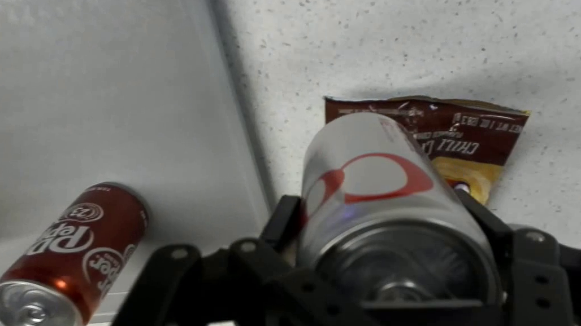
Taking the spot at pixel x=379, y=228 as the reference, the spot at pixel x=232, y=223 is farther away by 21.1 centimeters.
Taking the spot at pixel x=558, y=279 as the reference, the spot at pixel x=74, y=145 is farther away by 21.9 centimeters.
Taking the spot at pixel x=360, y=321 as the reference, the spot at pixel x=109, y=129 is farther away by 22.1 centimeters.
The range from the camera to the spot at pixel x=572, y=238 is 30.6 centimeters.
